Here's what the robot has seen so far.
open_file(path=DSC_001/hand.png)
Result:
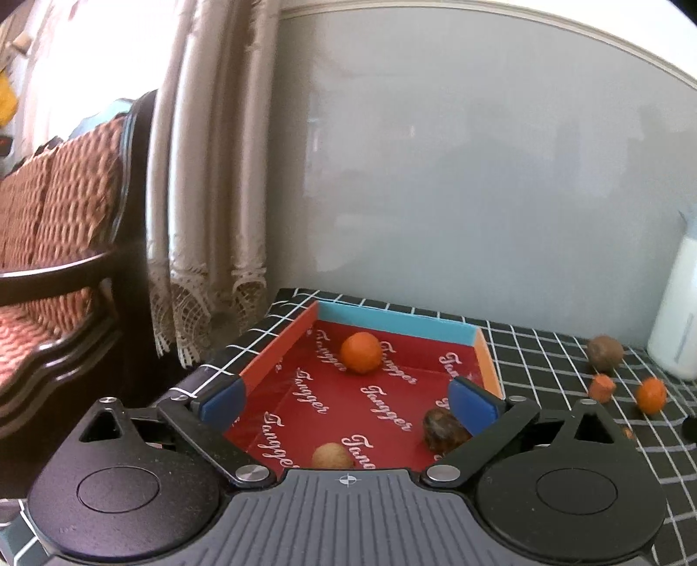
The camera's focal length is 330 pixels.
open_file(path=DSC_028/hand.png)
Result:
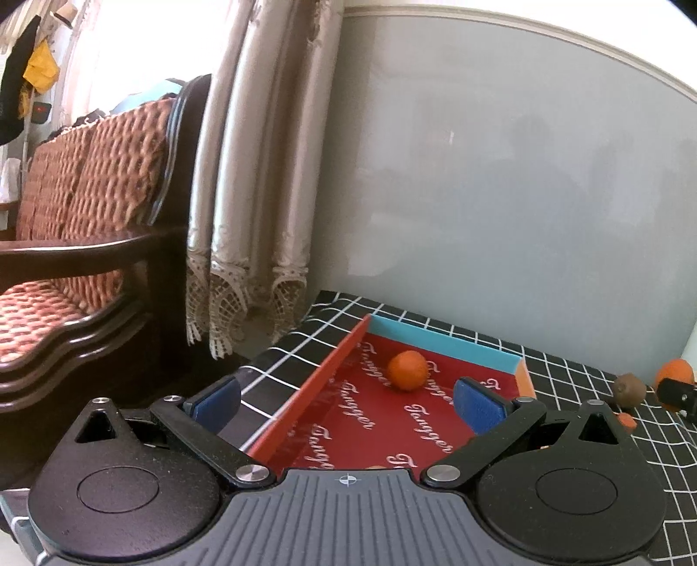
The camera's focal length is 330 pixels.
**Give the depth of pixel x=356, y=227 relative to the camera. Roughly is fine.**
55 cm.

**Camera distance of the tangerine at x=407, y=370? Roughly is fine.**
29 cm.

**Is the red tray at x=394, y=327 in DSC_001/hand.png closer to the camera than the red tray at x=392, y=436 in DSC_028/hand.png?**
No.

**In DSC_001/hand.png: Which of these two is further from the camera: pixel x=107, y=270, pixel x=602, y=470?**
Pixel x=107, y=270.

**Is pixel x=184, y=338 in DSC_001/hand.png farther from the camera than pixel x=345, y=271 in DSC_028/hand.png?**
No.

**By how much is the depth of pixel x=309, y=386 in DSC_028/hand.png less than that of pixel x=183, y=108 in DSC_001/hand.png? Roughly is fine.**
17 cm.

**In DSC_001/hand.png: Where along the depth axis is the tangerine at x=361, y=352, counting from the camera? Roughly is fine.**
30 cm.

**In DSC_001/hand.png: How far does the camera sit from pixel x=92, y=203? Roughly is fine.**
49 cm.

